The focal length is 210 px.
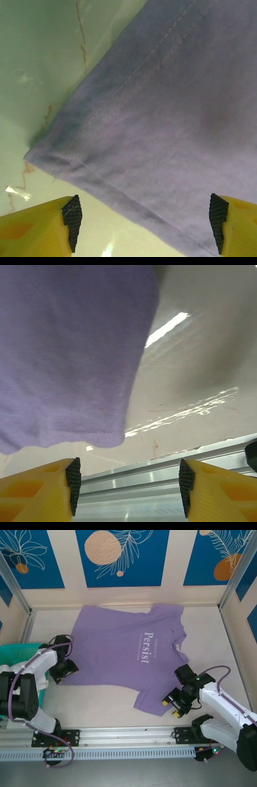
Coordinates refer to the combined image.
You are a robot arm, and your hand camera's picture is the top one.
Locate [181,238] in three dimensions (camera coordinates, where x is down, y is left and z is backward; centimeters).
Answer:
(7.2, -3.5, -13.5)

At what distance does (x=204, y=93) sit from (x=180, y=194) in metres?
0.061

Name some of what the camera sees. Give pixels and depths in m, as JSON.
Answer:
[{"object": "shirt", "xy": [194, 107], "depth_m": 0.103}]

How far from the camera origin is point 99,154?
0.116m

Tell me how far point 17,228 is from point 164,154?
7.3 centimetres

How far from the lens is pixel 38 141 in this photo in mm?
115

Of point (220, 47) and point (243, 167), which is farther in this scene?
point (243, 167)

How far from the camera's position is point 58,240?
0.242ft

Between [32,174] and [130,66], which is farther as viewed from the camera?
[32,174]

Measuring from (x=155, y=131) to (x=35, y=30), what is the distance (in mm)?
73

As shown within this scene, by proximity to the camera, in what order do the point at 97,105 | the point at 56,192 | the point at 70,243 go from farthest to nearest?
1. the point at 56,192
2. the point at 97,105
3. the point at 70,243

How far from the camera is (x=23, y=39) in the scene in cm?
9.7

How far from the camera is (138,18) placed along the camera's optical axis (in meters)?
0.090

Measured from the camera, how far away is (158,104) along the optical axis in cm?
10.4

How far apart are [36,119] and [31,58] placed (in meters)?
0.030

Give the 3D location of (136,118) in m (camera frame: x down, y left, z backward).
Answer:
(-0.005, -0.004, -0.107)

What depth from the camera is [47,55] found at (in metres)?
0.098

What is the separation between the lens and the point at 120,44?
0.095m
